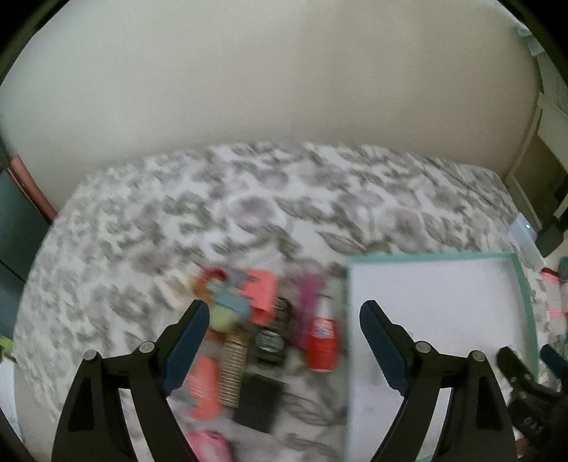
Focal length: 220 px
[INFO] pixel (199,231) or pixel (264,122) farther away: Pixel (264,122).
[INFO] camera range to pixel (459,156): 366 millimetres.
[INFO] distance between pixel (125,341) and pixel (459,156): 740 millimetres.
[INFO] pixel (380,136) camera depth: 393 millimetres.
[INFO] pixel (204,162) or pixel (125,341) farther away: Pixel (204,162).
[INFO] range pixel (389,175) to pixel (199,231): 318 millimetres.
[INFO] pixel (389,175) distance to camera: 329 millimetres.
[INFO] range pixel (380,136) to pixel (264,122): 251 millimetres.
